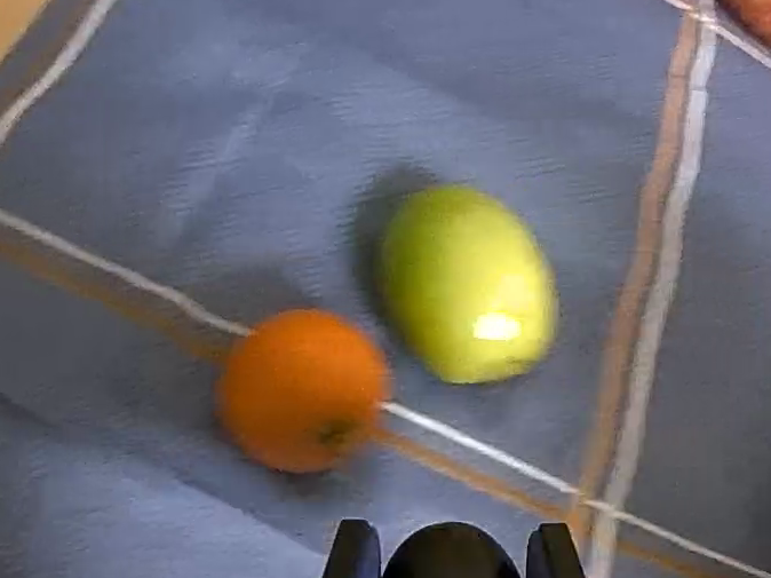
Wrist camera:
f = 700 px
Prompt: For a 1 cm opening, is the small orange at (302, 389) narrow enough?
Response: no

